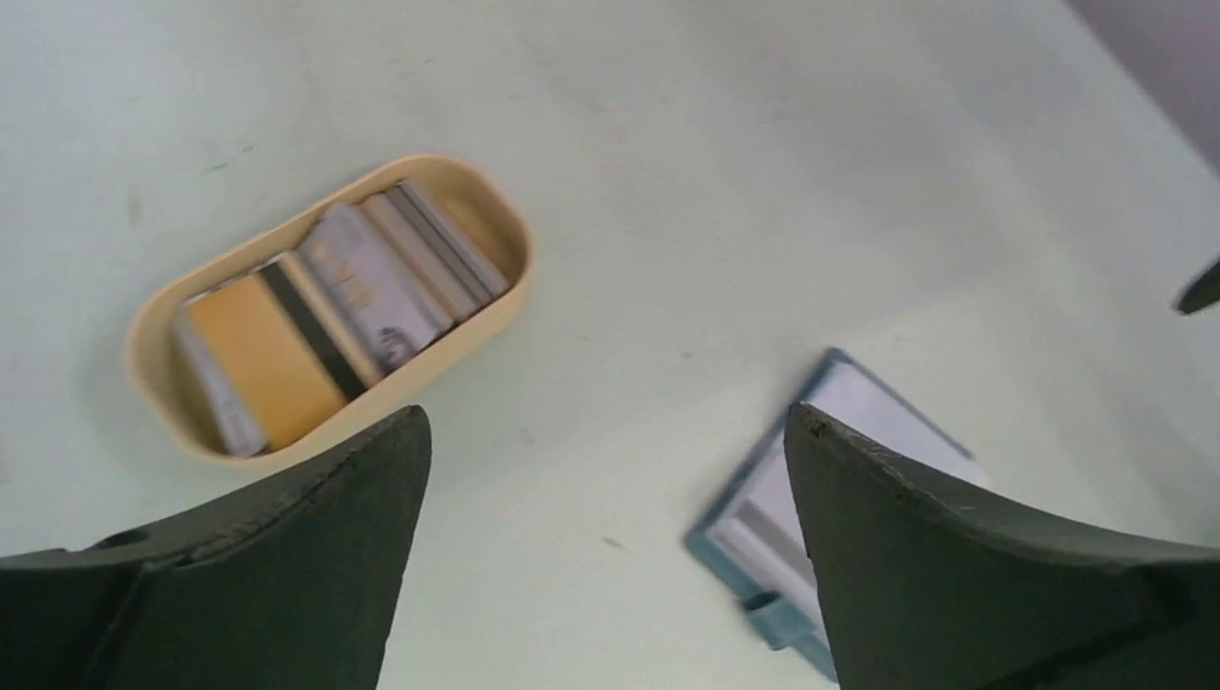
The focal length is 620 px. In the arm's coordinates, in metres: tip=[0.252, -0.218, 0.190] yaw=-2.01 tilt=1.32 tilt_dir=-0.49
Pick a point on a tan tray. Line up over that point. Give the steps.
Tan tray: pixel (463, 193)
Spot straight below the gripper: (542, 531)
Gap right in the picture ≈ -0.054 m
Gap up in the picture ≈ 0.179 m
Picture right, in the arm's axes = (cos(yaw), sin(yaw)) = (cos(-2.01), sin(-2.01)) = (-0.425, -0.905)
Picture up, in the arm's axes = (-sin(yaw), cos(yaw)) = (0.905, -0.425)
Move = gap right · picture right + gap up · picture up = -0.054 · (-0.425, -0.905) + 0.179 · (0.905, -0.425) = (0.185, -0.027) m
New position = tip + move = (0.252, -0.218) + (0.185, -0.027) = (0.437, -0.245) m
Distance to move = √(0.185² + (-0.027)²) = 0.187 m
Lined up before the move (within 0.02 m)? 0.187 ≥ 0.02, so no
